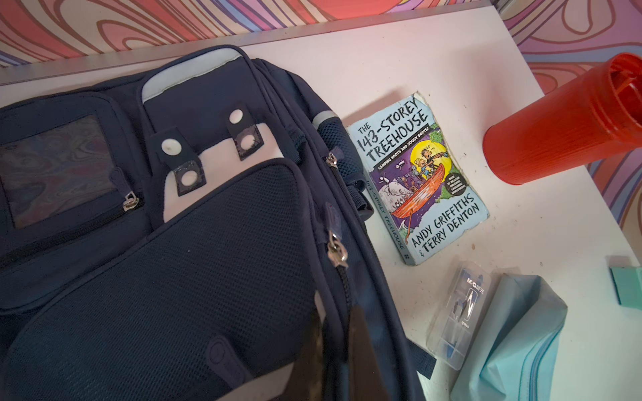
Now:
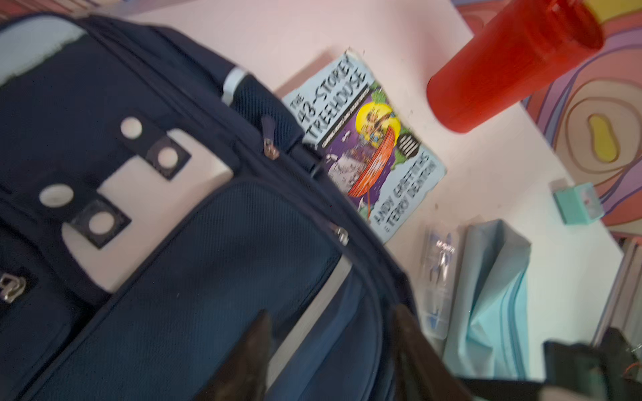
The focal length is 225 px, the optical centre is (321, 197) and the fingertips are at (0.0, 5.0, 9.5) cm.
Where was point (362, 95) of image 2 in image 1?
[421, 133]
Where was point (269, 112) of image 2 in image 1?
[340, 145]
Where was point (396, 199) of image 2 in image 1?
[435, 230]
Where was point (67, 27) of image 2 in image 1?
[234, 53]
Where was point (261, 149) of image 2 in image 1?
[323, 156]
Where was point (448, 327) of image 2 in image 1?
[463, 361]
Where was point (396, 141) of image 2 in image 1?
[444, 178]
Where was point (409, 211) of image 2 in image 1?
[445, 243]
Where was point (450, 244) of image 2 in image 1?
[480, 285]
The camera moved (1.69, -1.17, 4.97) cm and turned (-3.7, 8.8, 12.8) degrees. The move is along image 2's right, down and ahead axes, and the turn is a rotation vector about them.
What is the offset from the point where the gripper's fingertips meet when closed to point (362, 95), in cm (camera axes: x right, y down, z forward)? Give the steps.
In image 1: (421, 133)
Lens distortion: small
Without the rotation = (421, 133) rotated by (3.7, -8.8, -12.8) degrees = (367, 104)
Disparity in y = 104 − 95 = 9 px, too small to triangulate
Estimated depth ≈ 28.5 cm
Right of the camera ≈ 5.2 cm
Down from the camera ≈ -12.1 cm
Offset = (right, down, depth) − fingertips = (5.2, -12.1, 28.5) − (0.0, 5.0, 9.5) = (5.2, -17.1, 19.0) cm
Between the fingers? no
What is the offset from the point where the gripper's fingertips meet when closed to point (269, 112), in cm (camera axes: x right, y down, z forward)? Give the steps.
In image 1: (340, 145)
Lens distortion: small, but non-square pixels can throw off triangulation
Estimated depth ≈ 19.6 cm
Right of the camera ≈ -4.6 cm
Down from the camera ≈ -6.9 cm
Offset = (right, down, depth) − fingertips = (-4.6, -6.9, 19.6) − (0.0, 5.0, 9.5) = (-4.6, -11.9, 10.1) cm
Between the fingers? no
